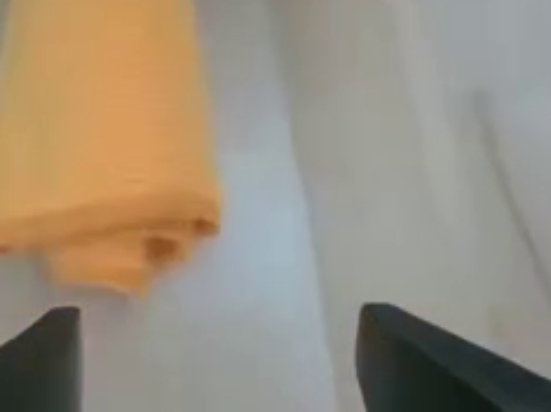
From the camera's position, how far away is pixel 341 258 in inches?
7.90

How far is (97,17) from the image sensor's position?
14.7 centimetres

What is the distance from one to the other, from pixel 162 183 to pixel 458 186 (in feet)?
0.324

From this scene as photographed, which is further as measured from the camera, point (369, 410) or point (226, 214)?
point (226, 214)

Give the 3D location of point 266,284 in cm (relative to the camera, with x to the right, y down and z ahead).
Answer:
(-0.3, 2.0, 19.5)

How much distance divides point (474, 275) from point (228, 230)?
6.5cm

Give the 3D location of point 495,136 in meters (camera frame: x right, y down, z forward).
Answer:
(0.057, -0.018, 0.215)

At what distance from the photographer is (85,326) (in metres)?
0.183

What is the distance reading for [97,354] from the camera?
0.601 ft

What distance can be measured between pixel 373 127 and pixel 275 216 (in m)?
0.036

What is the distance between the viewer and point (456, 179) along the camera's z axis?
211 mm

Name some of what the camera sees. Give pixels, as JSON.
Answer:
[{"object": "roll", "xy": [97, 223]}]

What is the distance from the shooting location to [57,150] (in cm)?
14.0

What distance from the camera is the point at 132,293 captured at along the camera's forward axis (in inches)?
7.31

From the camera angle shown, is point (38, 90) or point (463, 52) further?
point (463, 52)

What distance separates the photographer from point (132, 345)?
7.30 inches

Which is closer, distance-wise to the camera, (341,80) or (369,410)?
(369,410)

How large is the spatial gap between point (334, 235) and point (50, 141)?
86 millimetres
